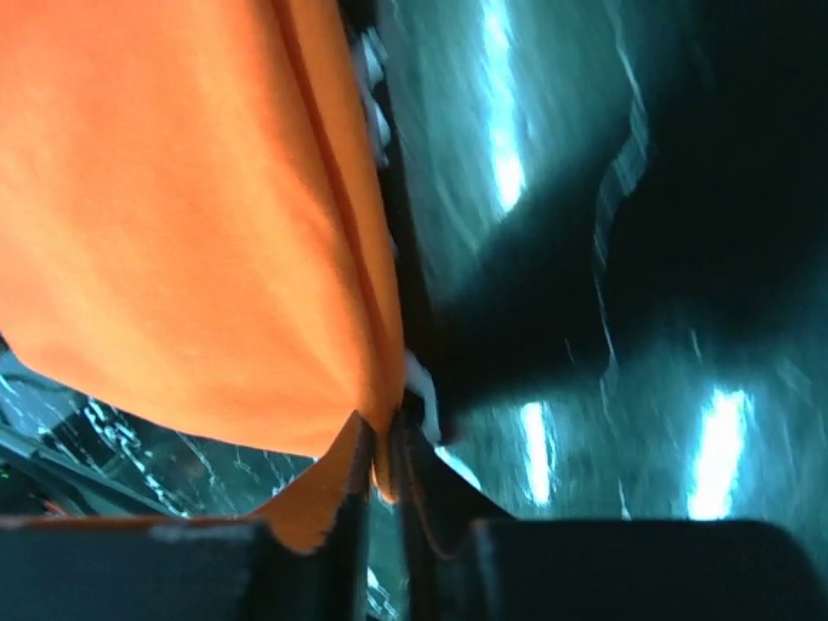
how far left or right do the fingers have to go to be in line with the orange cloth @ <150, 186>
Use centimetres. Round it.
left 6 cm
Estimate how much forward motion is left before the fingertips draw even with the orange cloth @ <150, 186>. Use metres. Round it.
0.04 m
